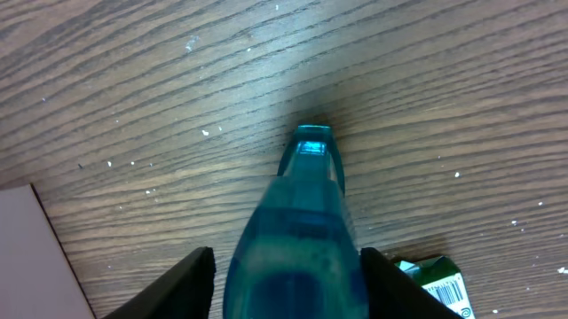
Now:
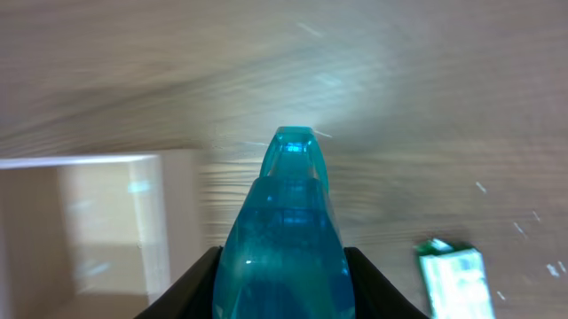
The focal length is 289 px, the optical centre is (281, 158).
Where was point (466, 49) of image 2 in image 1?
out of view
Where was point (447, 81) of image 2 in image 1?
[391, 16]
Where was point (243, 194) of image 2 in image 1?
[120, 237]
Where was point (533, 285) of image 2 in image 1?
[539, 295]
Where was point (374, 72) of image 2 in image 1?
[269, 17]
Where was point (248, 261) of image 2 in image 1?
moved
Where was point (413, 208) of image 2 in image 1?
[364, 222]
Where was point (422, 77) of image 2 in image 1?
[349, 14]
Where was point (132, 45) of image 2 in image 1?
out of view
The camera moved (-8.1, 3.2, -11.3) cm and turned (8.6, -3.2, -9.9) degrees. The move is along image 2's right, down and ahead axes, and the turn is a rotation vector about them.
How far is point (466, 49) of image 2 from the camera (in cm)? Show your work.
Match in image 1: out of view, so can't triangulate
Estimated depth ≈ 27.9 cm
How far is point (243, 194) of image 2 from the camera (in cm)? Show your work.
Match in image 1: (120, 237)
Lens distortion: small
Corrected for the turn = (120, 237) rotated by (-8.6, 3.2, 9.9) degrees = (119, 254)
Parallax in x = 119 - 243 = -124 px
Pixels from centre = 119 - 281 = -162 px
Depth = (focal length · move right - pixels from centre · move ahead) / parallax = (289 · (-8.1) - (-162) · (-11.3)) / (-124) = (-2340.9 - 1830.6) / (-124) = -4171.5 / (-124) = 33.6 cm
